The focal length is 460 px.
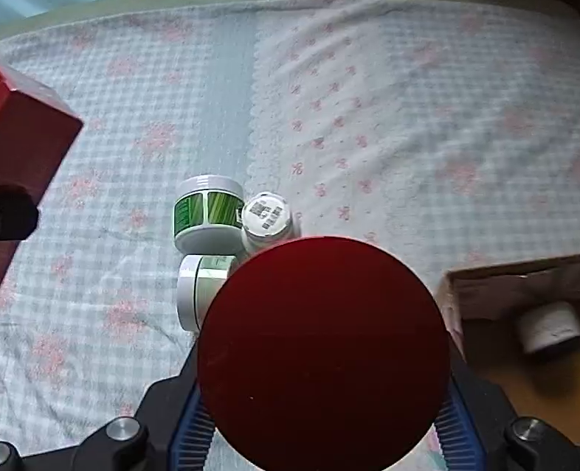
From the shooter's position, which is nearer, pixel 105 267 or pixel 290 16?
pixel 105 267

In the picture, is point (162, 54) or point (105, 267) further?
point (162, 54)

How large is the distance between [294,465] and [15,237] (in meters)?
0.153

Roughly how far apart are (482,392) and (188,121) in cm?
50.2

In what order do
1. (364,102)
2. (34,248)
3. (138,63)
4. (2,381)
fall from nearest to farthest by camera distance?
1. (2,381)
2. (34,248)
3. (364,102)
4. (138,63)

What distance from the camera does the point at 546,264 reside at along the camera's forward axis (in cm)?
31.5

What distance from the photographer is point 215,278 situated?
370 millimetres

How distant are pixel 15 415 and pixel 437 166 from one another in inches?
20.50

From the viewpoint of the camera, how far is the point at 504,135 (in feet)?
1.606

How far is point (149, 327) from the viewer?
1.358ft

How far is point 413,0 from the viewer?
60.3cm

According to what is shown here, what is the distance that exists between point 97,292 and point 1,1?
3.115 feet

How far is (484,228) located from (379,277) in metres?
0.396

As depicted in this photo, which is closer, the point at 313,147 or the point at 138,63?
the point at 313,147

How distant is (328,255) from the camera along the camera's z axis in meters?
0.087

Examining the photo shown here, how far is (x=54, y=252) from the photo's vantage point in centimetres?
45.4

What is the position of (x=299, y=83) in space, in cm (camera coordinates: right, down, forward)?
(1.0, -19.1, 54.8)

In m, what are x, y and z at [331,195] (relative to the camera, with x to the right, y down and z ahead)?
(0.043, -0.041, 0.468)

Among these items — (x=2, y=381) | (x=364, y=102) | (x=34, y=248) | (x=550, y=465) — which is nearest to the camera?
(x=550, y=465)

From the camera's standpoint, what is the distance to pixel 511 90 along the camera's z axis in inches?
20.62

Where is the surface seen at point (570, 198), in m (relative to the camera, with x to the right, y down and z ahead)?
(0.320, -0.041, 0.445)

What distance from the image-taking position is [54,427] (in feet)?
1.197

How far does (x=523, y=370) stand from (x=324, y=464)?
358mm
